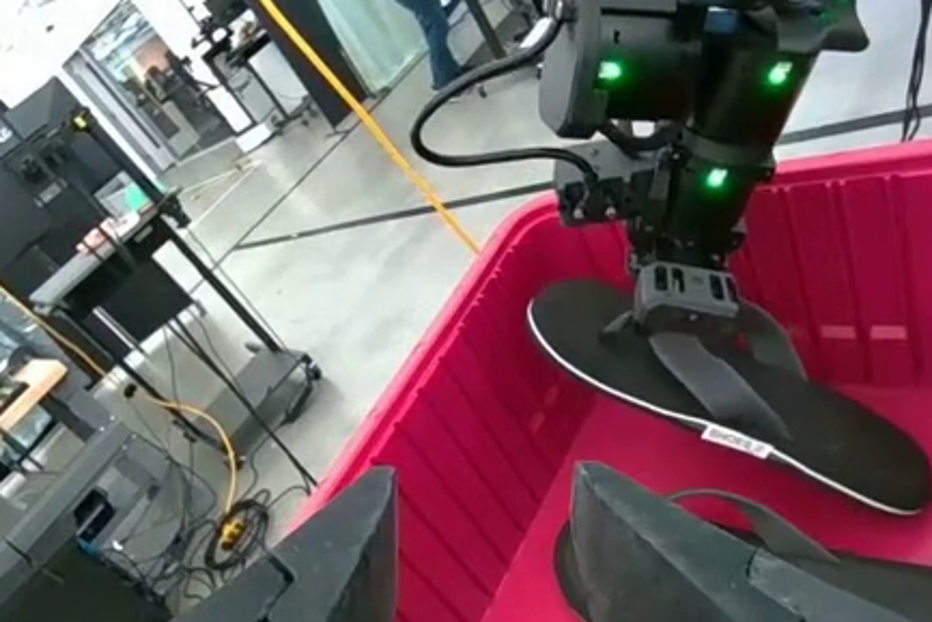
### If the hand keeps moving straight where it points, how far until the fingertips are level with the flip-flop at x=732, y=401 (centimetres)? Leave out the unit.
26.5

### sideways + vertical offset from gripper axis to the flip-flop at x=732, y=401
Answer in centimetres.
16.8 right, 9.8 down

